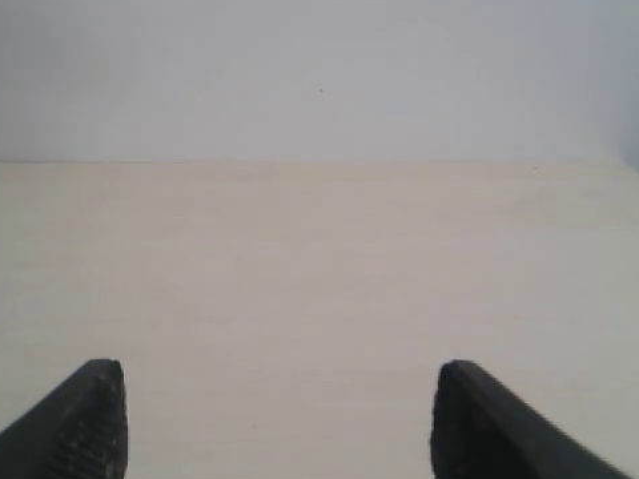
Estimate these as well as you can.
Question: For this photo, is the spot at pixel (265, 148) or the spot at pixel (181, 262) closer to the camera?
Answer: the spot at pixel (181, 262)

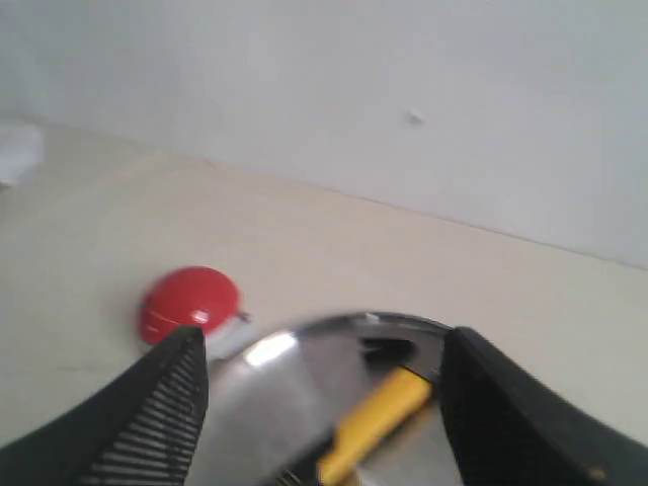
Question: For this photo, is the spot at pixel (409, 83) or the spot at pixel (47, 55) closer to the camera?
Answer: the spot at pixel (409, 83)

